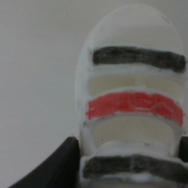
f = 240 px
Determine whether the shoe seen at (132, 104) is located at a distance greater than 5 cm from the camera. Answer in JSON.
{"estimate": true}

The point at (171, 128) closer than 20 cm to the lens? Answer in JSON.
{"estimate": true}

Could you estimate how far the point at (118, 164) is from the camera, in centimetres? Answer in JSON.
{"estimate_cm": 7.9}

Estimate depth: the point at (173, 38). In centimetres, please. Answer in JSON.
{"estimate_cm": 14.6}

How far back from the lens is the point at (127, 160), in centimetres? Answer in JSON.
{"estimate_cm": 7.9}

